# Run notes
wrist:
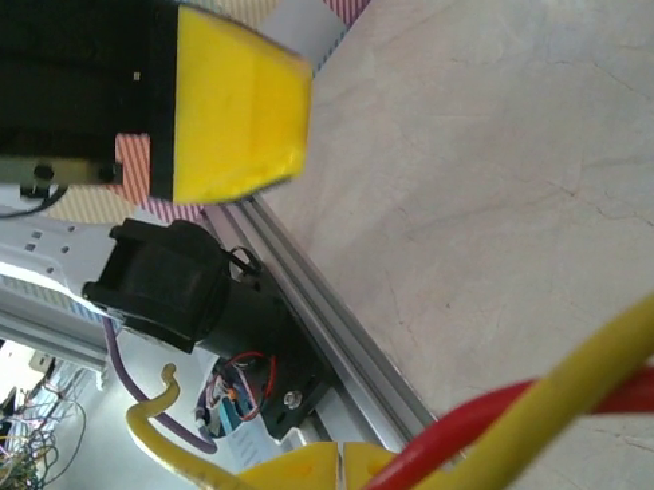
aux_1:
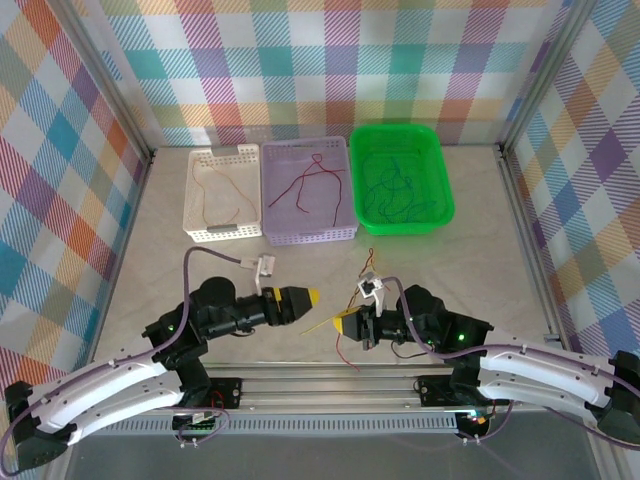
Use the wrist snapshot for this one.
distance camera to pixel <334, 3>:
0.679 m.
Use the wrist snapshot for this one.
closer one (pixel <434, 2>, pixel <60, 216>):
Pixel <434, 2>.
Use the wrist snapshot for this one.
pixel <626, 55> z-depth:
0.324 m.
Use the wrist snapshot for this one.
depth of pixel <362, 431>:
0.335 m.
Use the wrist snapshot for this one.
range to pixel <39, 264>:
0.376 m.
